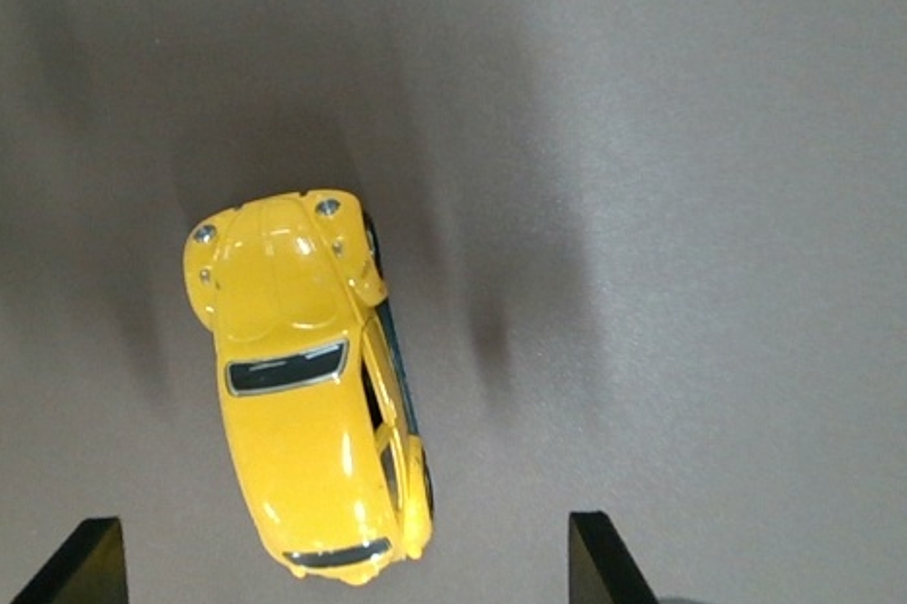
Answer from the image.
Set the gripper width for the yellow beetle car: how wide is it?
43 mm
how long is the yellow beetle car
93 mm
Estimate depth: the yellow beetle car.
168 mm
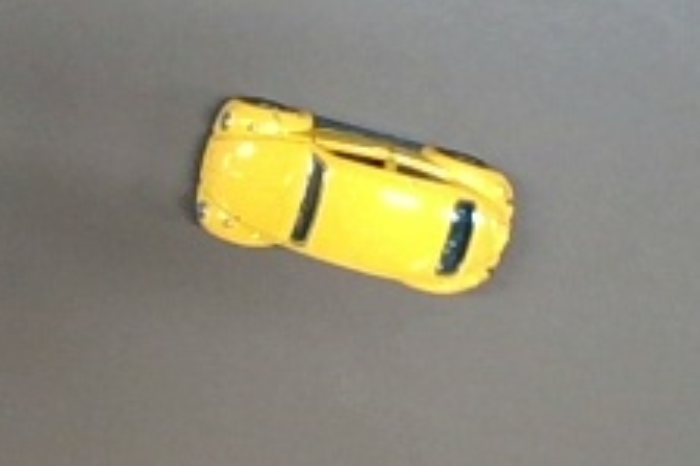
Estimate depth: the yellow beetle car.
375 mm
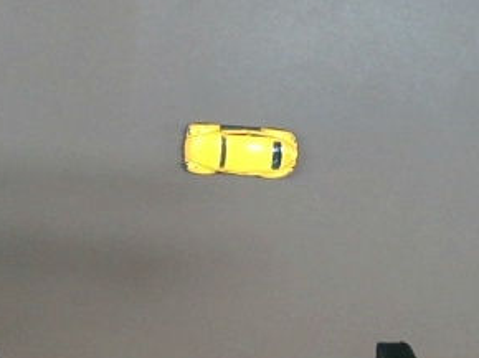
Estimate depth: the yellow beetle car.
575 mm
